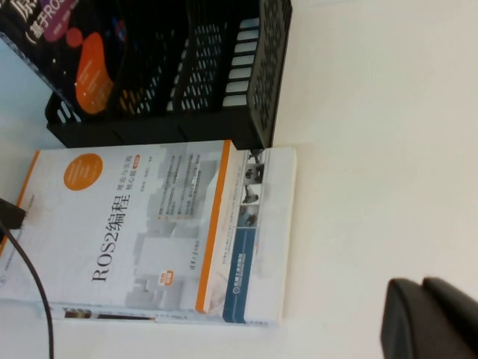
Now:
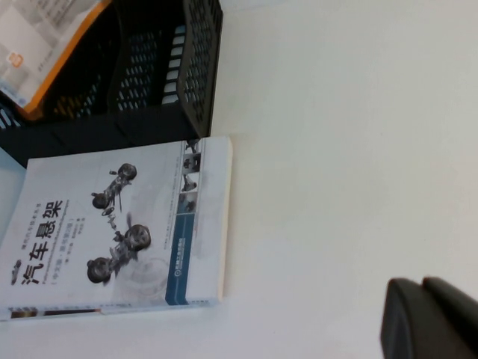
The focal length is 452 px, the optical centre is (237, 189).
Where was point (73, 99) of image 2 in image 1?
[134, 94]
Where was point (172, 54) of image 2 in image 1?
[237, 50]
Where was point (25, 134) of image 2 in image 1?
[84, 129]
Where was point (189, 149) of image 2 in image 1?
[252, 158]
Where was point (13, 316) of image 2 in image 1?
[66, 316]
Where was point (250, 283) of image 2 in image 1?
[310, 308]
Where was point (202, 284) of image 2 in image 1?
[262, 306]
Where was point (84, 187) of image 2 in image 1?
[142, 188]
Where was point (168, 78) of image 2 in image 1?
[231, 76]
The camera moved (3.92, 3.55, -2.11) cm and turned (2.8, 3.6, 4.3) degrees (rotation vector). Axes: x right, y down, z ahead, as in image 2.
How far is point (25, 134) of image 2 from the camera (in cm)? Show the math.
Match in image 1: (84, 129)
Lens distortion: small
Corrected for the turn = (84, 129) rotated by (-2.8, -3.6, -4.3) degrees = (49, 163)
Disparity in y = 163 - 134 = 29 px
Pixels from centre = 163 - 189 = -26 px
Depth = (focal length × move down - pixels from centre × move ahead) / disparity = (452 × 3.55 - (-26) × (-2.11)) / 29 = (1604.6 - 54.86) / 29 = 1549.74 / 29 = 53.4 cm
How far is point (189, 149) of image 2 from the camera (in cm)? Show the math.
Match in image 1: (252, 158)
Lens distortion: small
Corrected for the turn = (252, 158) rotated by (-2.8, -3.6, -4.3) degrees = (222, 180)
Disparity in x = 222 - 189 = 33 px
Pixels from centre = 222 - 237 = -15 px
Depth = (focal length × move right - pixels from centre × move ahead) / disparity = (452 × 3.92 - (-15) × (-2.11)) / 33 = (1771.84 - 31.65) / 33 = 1740.19 / 33 = 52.7 cm
